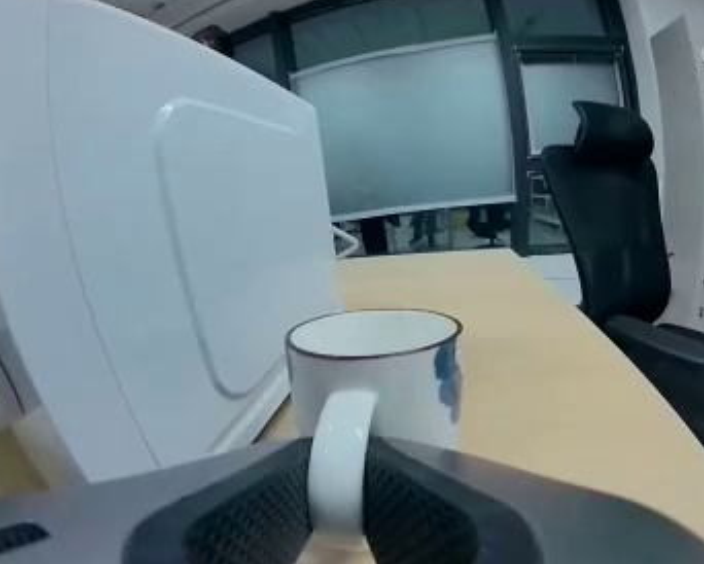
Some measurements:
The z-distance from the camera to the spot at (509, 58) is 1852 mm.
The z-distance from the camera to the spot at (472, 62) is 1956 mm.
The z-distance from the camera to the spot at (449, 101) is 2086 mm.
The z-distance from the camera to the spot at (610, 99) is 1742 mm.
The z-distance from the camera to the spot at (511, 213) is 2195 mm.
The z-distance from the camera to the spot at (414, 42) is 2067 mm.
